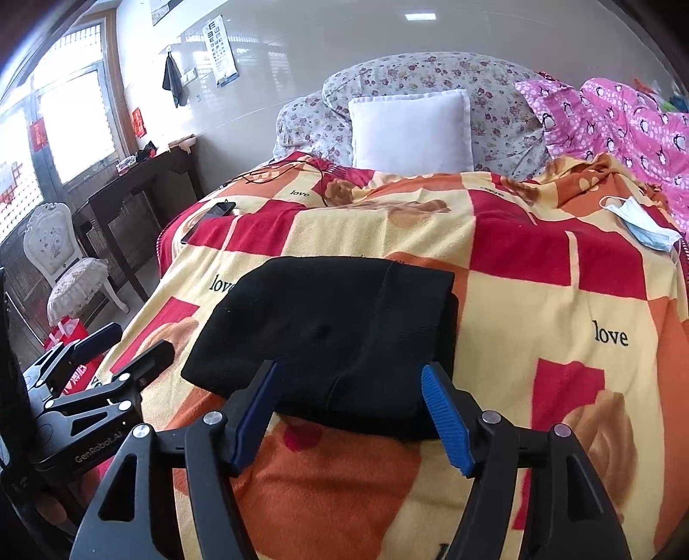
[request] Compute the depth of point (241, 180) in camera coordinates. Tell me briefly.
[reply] Its depth is about 84 centimetres.
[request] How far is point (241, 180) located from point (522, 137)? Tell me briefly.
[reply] They're about 100 centimetres apart.
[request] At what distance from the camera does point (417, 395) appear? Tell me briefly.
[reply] 14 centimetres from the camera.
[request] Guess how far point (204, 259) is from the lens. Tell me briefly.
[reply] Point (204, 259) sits about 39 centimetres away.
